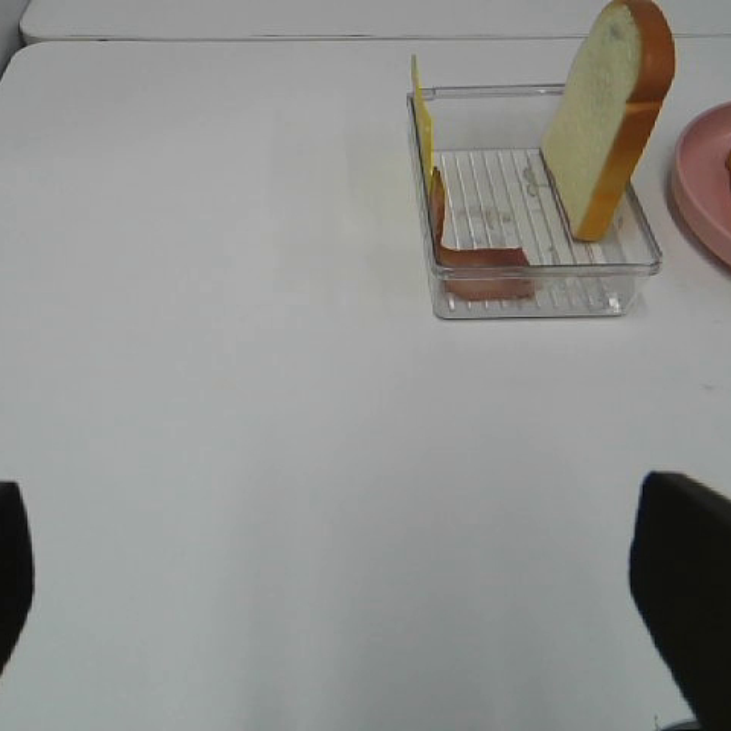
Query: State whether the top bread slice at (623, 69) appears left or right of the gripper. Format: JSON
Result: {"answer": "right"}
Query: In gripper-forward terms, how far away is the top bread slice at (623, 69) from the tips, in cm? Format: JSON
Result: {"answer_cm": 37}
